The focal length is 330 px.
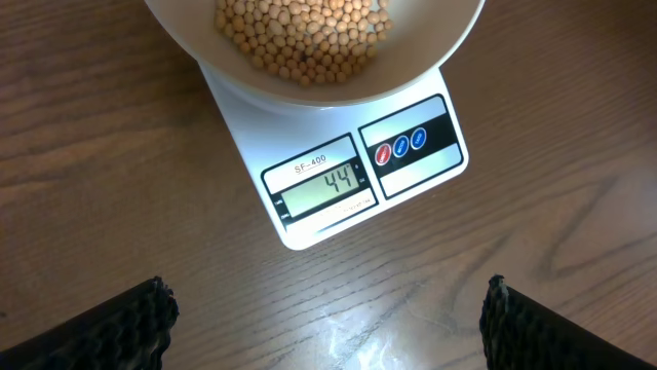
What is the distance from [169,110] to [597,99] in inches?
13.68

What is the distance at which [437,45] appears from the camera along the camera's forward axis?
0.164 meters

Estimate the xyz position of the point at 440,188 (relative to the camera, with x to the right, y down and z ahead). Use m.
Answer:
(0.087, 0.002, 0.264)

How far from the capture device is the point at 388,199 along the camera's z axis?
242 mm

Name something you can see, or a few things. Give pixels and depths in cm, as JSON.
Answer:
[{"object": "bowl", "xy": [431, 62], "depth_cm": 15.7}, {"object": "scale", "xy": [339, 206], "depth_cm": 23.5}]

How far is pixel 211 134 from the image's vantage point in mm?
237

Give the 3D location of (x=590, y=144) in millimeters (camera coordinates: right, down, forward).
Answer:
(223, -36, 284)

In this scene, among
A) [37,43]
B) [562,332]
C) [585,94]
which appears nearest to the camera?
[562,332]

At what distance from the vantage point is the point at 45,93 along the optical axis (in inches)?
8.69

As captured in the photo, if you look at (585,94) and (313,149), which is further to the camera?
(585,94)

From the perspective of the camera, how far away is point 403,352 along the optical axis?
0.262m

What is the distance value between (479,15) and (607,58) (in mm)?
123

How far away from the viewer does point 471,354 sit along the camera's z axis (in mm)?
270

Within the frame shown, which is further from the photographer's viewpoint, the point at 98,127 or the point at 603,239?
the point at 603,239

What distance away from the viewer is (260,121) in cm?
22.0

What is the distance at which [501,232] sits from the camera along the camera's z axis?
10.71 inches

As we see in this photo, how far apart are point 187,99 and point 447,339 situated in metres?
0.271

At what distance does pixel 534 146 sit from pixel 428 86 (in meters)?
0.113
